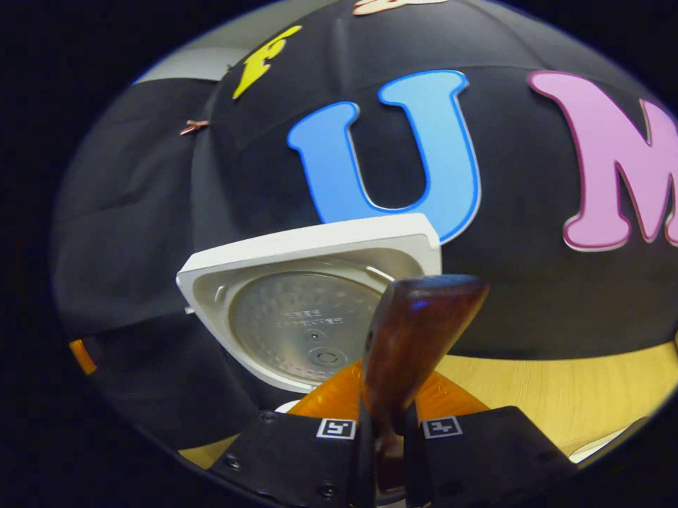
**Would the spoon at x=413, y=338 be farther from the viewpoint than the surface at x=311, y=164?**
No

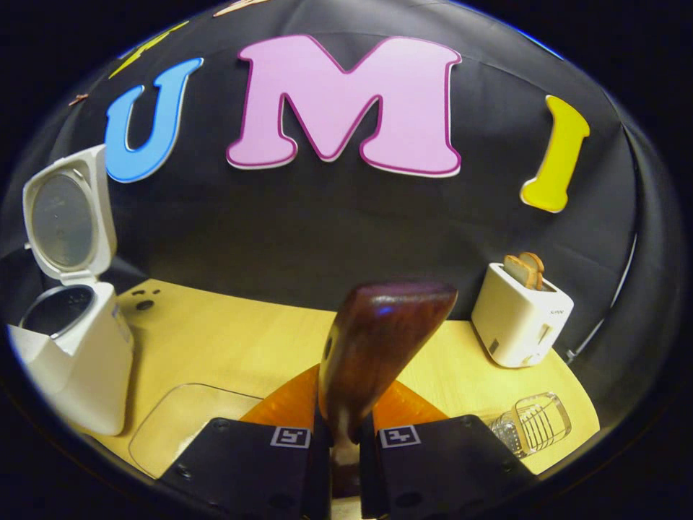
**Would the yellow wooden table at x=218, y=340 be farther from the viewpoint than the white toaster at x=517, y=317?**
Yes

